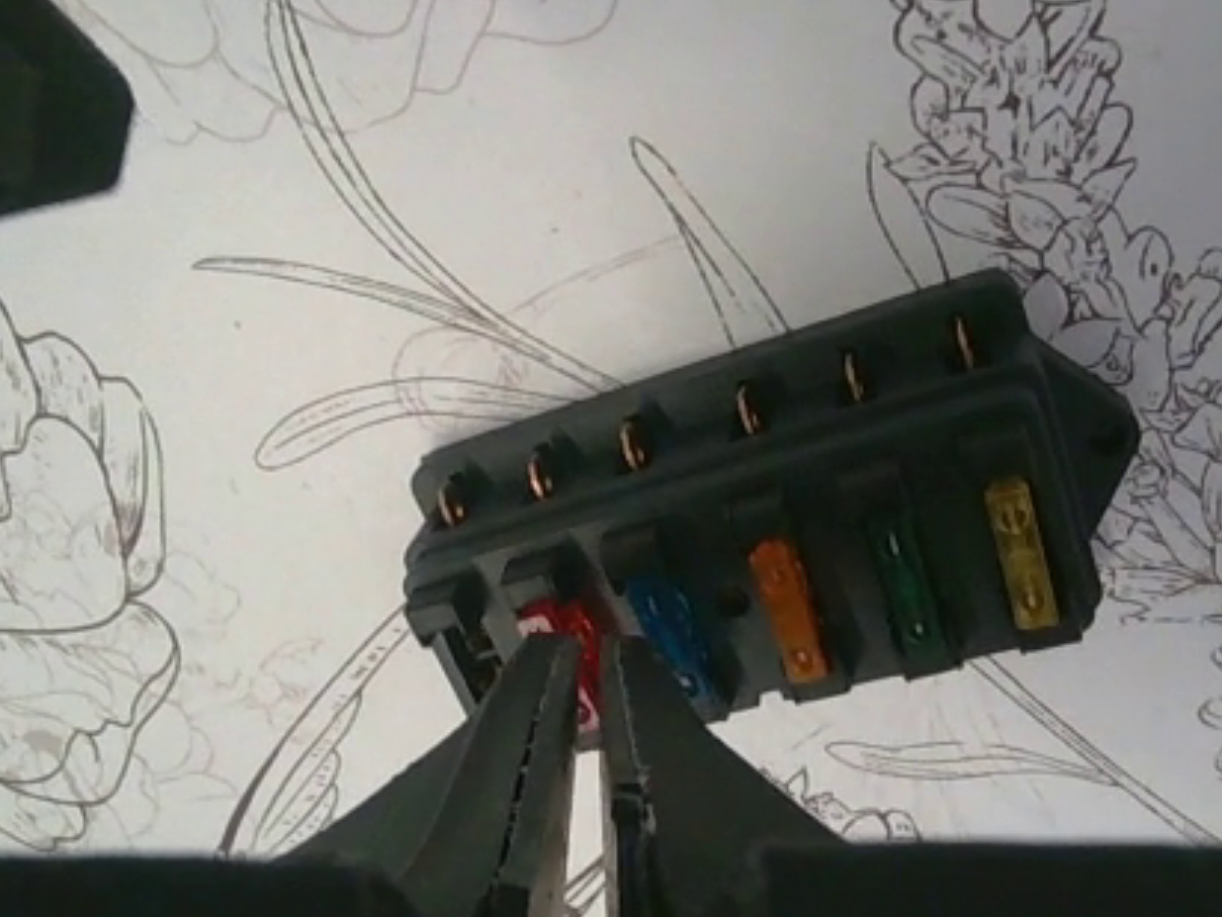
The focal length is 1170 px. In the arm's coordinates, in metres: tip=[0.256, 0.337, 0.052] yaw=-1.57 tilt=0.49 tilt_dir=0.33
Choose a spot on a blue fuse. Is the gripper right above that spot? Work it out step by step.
Blue fuse: at (662, 606)
Going straight down, the gripper lands at: (583, 595)
Offset right in the picture ≈ 0.012 m
Offset up in the picture ≈ 0.002 m
Picture right, in the arm's axes = (cos(yaw), sin(yaw)) = (cos(-1.57), sin(-1.57)) = (0.001, -1.000)
Picture up, in the arm's axes = (-sin(yaw), cos(yaw)) = (1.000, 0.001)
Move = offset right × picture right + offset up × picture up = 0.012 × (0.001, -1.000) + 0.002 × (1.000, 0.001) = (0.002, -0.012) m
New position = tip + move = (0.256, 0.337) + (0.002, -0.012) = (0.258, 0.325) m
Distance to move = √(0.002² + (-0.012)²) = 0.012 m
Lined up (within 0.02 m)? 0.012 < 0.02, so yes
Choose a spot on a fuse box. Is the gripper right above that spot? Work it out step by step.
Fuse box: at (826, 508)
Going straight down, the gripper lands at: (583, 595)
Offset right in the picture ≈ 0.032 m
Offset up in the picture ≈ 0.016 m
Picture right, in the arm's axes = (cos(yaw), sin(yaw)) = (cos(-1.57), sin(-1.57)) = (0.001, -1.000)
Picture up, in the arm's axes = (-sin(yaw), cos(yaw)) = (1.000, 0.001)
Move = offset right × picture right + offset up × picture up = 0.032 × (0.001, -1.000) + 0.016 × (1.000, 0.001) = (0.016, -0.032) m
New position = tip + move = (0.256, 0.337) + (0.016, -0.032) = (0.272, 0.305) m
Distance to move = √(0.016² + (-0.032)²) = 0.036 m
Lined up (within 0.02 m)? 0.036 ≥ 0.02, so no
